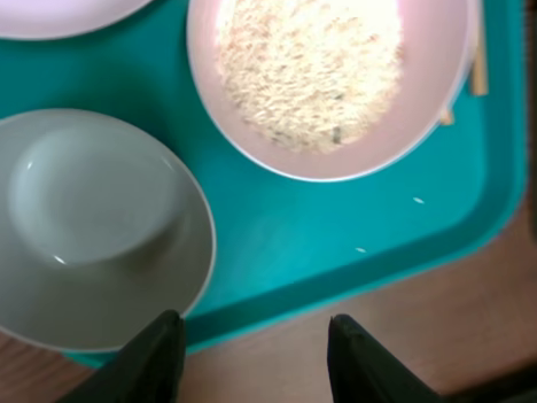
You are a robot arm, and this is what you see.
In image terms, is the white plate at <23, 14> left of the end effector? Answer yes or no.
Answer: yes
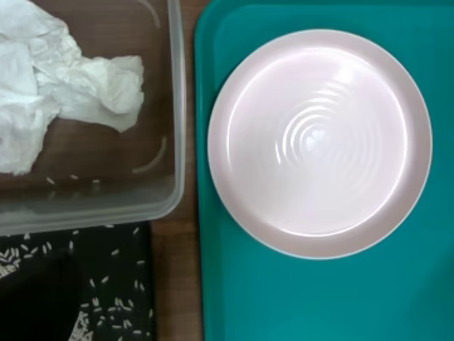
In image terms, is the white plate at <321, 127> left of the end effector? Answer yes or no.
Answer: no
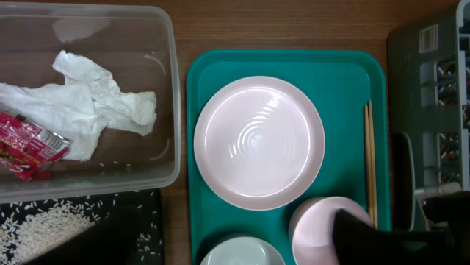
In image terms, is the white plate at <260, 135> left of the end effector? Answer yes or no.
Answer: no
